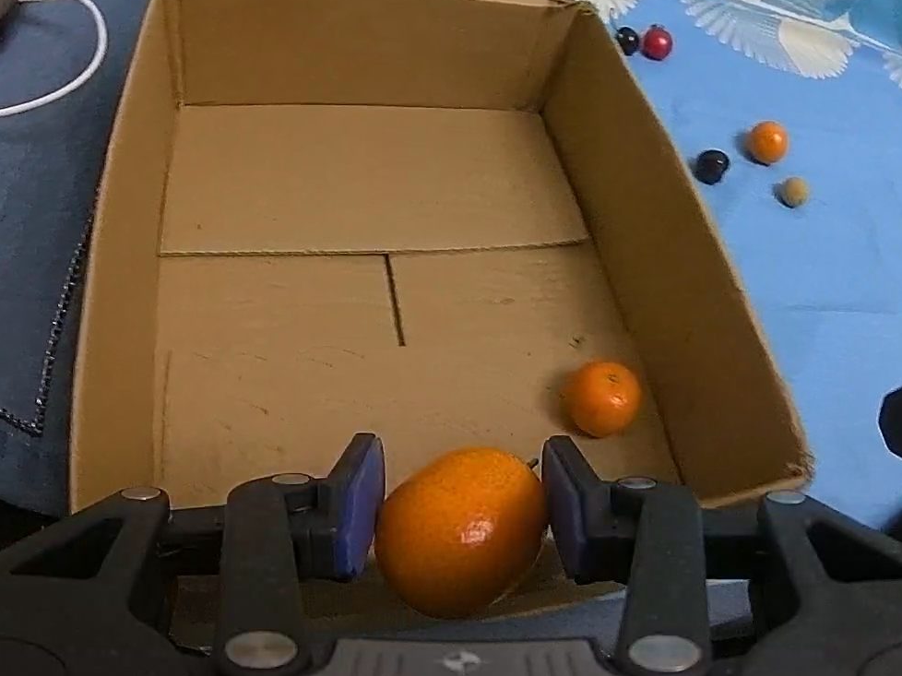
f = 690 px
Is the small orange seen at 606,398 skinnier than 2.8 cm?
no
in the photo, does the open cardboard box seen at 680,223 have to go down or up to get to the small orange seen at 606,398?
down
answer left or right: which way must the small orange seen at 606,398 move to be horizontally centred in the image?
left
